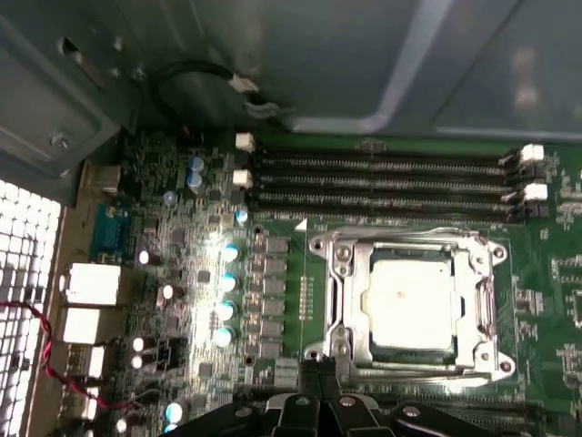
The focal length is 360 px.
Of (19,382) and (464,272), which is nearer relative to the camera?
(19,382)

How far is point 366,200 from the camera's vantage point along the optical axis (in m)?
0.193

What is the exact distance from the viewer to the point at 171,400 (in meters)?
0.177

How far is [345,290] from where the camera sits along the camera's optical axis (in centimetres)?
18.0

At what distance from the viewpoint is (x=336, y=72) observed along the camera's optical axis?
0.157 meters

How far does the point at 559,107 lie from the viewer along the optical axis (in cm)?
16.7

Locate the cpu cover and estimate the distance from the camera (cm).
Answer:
(484, 305), 17.6 cm

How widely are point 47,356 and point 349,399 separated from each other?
0.104m

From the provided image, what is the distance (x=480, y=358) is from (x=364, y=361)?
0.056 meters

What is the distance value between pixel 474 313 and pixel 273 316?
9.9 cm

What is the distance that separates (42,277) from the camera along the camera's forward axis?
5.88 inches

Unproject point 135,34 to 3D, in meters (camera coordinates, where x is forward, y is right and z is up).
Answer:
(0.134, -0.058, 0.071)

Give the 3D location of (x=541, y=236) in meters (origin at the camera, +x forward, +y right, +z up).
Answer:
(0.188, 0.133, -0.007)

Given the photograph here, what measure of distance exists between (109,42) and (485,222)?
0.193 meters

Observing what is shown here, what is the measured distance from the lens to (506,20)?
0.119 metres

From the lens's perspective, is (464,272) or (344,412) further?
(464,272)

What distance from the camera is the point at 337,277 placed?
182 mm

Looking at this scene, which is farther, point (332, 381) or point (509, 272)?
point (509, 272)
